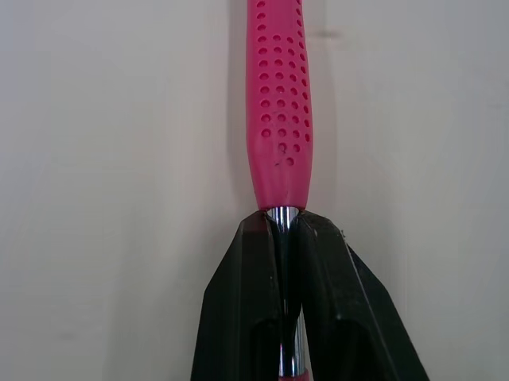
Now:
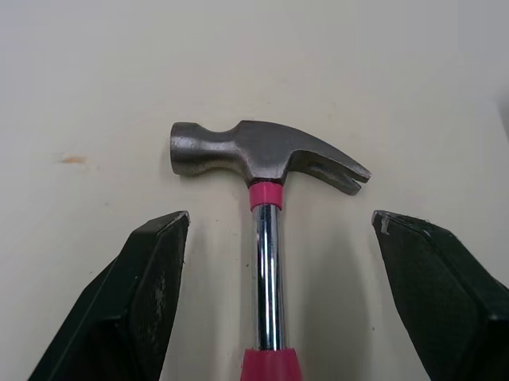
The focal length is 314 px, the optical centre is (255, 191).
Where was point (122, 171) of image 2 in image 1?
[367, 51]
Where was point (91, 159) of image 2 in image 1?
[333, 37]
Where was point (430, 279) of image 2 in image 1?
on the gripper
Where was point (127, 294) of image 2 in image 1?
on the gripper
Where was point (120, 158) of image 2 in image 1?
[361, 38]
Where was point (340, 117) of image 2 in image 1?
out of view
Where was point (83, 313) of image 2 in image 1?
on the gripper
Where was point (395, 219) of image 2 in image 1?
on the gripper
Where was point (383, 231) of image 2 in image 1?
on the gripper
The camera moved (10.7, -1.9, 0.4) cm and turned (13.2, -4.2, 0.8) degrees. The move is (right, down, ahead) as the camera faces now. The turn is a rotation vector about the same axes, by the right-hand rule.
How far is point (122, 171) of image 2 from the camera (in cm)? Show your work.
Same point in image 1: (367, 51)
Lens distortion: small
Without the rotation = (367, 51) rotated by (-13.2, 4.2, -0.8) degrees = (383, 127)
Parallax in x = 383 - 122 = 261 px
Pixels from centre = 383 - 255 = 128 px
Depth = (focal length × move right - pixels from centre × move ahead) / parallax = (314 × 10.7 - 128 × 0.4) / 261 = (3359.8 - 51.2) / 261 = 3308.6 / 261 = 12.7 cm
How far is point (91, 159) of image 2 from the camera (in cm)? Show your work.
Same point in image 1: (333, 37)
Lens distortion: small
Without the rotation = (333, 37) rotated by (-13.2, 4.2, -0.8) degrees = (349, 116)
Parallax in x = 349 - 91 = 258 px
Pixels from centre = 349 - 255 = 94 px
Depth = (focal length × move right - pixels from centre × move ahead) / parallax = (314 × 10.7 - 94 × 0.4) / 258 = (3359.8 - 37.6) / 258 = 3322.2 / 258 = 12.9 cm
